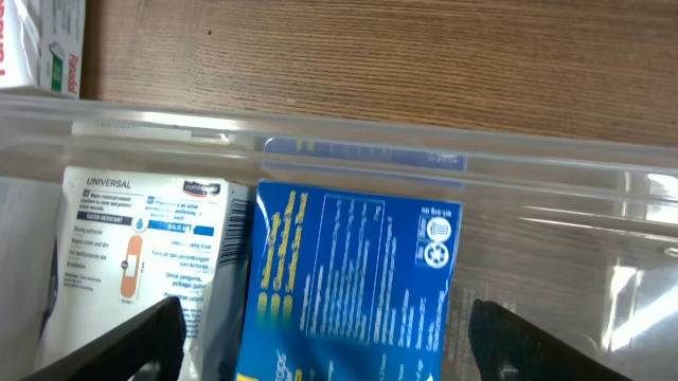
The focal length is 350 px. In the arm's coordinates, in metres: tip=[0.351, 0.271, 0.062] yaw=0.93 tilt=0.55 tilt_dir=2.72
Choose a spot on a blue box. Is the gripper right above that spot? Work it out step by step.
Blue box: at (354, 250)
Where the gripper would land: (347, 293)
Error right in the image: about 0.002 m
Error up in the image: about 0.015 m
Image right, in the arm's axes = (cos(yaw), sin(yaw)) = (cos(0.93), sin(0.93)) = (0.598, 0.802)
Image up, in the arm's axes = (-sin(yaw), cos(yaw)) = (-0.802, 0.598)
Move = error right * image right + error up * image up = 0.002 * (0.598, 0.802) + 0.015 * (-0.802, 0.598) = (-0.011, 0.011) m
Target = tip + move = (0.351, 0.271) + (-0.011, 0.011) = (0.340, 0.282) m
Length of the move = sqrt((-0.011)^2 + 0.011^2) = 0.016 m
Lined up (within 0.02 m)? 0.016 < 0.02, so yes
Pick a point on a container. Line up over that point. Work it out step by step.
Container: at (568, 253)
Where the gripper would land: (347, 293)
Error right in the image: about 0.095 m
Error up in the image: about 0.013 m
Image right, in the arm's axes = (cos(yaw), sin(yaw)) = (cos(0.93), sin(0.93)) = (0.598, 0.802)
Image up, in the arm's axes = (-sin(yaw), cos(yaw)) = (-0.802, 0.598)
Move = error right * image right + error up * image up = 0.095 * (0.598, 0.802) + 0.013 * (-0.802, 0.598) = (0.046, 0.084) m
Target = tip + move = (0.351, 0.271) + (0.046, 0.084) = (0.397, 0.355) m
Length of the move = sqrt(0.046^2 + 0.084^2) = 0.096 m
Lined up before the move (within 0.02 m)? 0.096 >= 0.02, so no
